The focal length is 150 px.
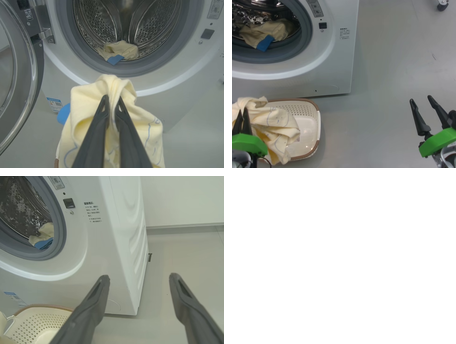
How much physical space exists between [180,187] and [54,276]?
695 millimetres

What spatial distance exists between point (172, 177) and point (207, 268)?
0.476 m

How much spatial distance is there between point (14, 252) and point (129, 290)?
39.7 centimetres

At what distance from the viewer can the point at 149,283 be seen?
0.694 metres

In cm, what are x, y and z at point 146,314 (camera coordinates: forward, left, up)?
(58.3, -13.4, -22.0)

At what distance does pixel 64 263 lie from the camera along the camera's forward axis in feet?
1.636

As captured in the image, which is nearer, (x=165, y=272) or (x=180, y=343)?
(x=180, y=343)

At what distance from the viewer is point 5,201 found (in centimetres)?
57.6

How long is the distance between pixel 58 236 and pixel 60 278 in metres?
0.161

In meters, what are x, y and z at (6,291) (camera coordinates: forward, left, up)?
(0.700, 0.441, -0.134)

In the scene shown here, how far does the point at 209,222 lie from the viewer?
2.519 ft

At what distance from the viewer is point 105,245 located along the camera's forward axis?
37.5 centimetres

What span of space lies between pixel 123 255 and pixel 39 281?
333 mm

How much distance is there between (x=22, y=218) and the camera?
614mm

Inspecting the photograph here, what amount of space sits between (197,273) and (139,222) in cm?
36.4

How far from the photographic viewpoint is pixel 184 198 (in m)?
0.724

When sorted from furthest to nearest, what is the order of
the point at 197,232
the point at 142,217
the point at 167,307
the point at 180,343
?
1. the point at 197,232
2. the point at 142,217
3. the point at 167,307
4. the point at 180,343

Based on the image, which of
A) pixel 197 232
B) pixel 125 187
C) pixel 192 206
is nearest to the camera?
pixel 125 187

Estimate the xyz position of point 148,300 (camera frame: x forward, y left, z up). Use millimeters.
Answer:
(627, -154, -177)

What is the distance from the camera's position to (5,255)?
0.562 m

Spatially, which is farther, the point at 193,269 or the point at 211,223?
the point at 211,223

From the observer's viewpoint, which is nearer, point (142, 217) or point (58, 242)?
point (58, 242)
